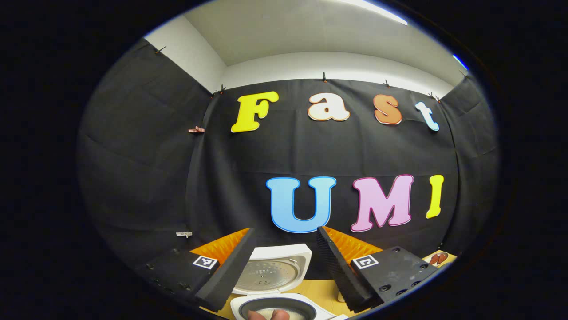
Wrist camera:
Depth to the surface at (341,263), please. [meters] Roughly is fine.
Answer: 0.07 meters
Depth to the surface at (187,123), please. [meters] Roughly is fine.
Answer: 0.75 meters
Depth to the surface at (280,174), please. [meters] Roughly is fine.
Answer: 0.68 meters
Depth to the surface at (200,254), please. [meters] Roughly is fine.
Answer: 0.07 meters
